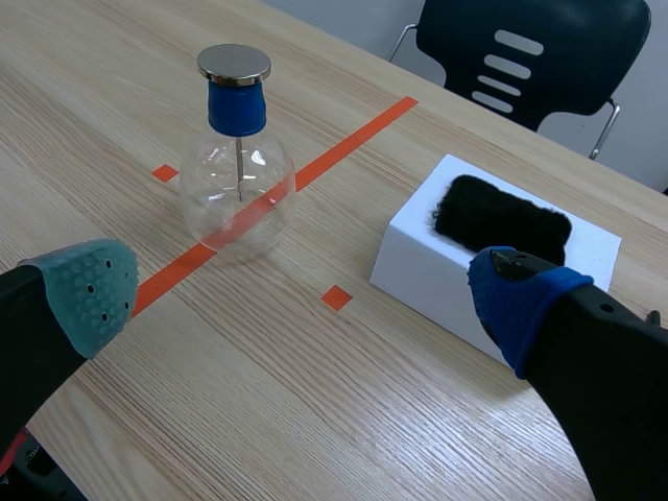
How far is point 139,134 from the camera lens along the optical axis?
1.430 feet

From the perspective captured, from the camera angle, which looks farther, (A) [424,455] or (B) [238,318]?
(B) [238,318]

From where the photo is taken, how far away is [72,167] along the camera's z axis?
0.39 metres

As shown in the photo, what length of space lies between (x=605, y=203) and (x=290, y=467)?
449 millimetres

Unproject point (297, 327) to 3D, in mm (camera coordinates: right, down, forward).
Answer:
(-33, 62, 320)

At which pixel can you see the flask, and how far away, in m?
(237, 188), 0.295 m

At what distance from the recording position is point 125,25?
1.896 feet

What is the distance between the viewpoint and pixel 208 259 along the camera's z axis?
347mm

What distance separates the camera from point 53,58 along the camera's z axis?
0.50m

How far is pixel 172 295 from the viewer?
32.2 centimetres

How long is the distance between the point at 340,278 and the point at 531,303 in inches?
10.65

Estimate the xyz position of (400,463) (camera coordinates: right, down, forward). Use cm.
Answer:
(3.9, 14.2, 26.7)

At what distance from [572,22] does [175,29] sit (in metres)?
0.76

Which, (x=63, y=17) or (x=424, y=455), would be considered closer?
(x=424, y=455)

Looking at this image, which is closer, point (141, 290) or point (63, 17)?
point (141, 290)

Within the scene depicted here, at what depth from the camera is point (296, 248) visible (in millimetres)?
368

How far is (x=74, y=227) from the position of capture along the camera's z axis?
0.35 metres

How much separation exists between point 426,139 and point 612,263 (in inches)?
10.56
